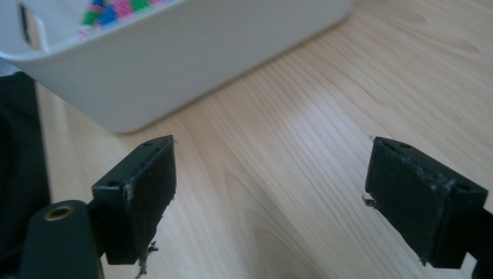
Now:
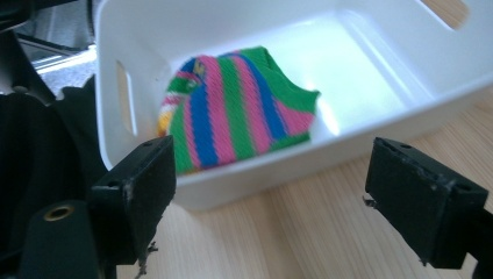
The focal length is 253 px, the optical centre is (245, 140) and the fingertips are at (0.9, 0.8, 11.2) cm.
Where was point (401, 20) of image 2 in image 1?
out of view
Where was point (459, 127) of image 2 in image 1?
[364, 16]
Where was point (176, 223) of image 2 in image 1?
[100, 151]
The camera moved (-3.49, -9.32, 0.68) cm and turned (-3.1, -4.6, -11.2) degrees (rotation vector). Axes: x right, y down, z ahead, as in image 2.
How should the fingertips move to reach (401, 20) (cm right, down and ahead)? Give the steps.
Match in image 1: out of view, so can't triangulate
Estimated depth ≈ 25.1 cm
Right of the camera ≈ 15.7 cm
Down from the camera ≈ -12.0 cm
From the fingertips = (right, down, depth) − fingertips = (15.7, -12.0, 25.1) − (0.9, 0.8, 11.2) = (14.8, -12.8, 13.9) cm
Between the fingers? no
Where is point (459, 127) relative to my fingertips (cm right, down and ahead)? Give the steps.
Match in image 1: (364, 16)
Lens distortion: small
Without the rotation = (364, 16) rotated by (3.1, 4.6, 11.2) degrees = (419, 22)
Shift in y = 22 − 127 = -105 px
Pixels from centre = 22 − 140 = -118 px
Depth = (focal length × move down − pixels from centre × move ahead) / shift = (253 × (-9.32) − (-118) × 0.68) / (-105) = (-2357.96 − (-80.24)) / (-105) = -2277.72 / (-105) = 21.7 cm
Right of the camera ≈ 18.6 cm
Down from the camera ≈ -1.1 cm
From the fingertips = (right, down, depth) − fingertips = (18.6, -1.1, 21.7) − (0.9, 0.8, 11.2) = (17.7, -1.9, 10.5) cm
Between the fingers? no
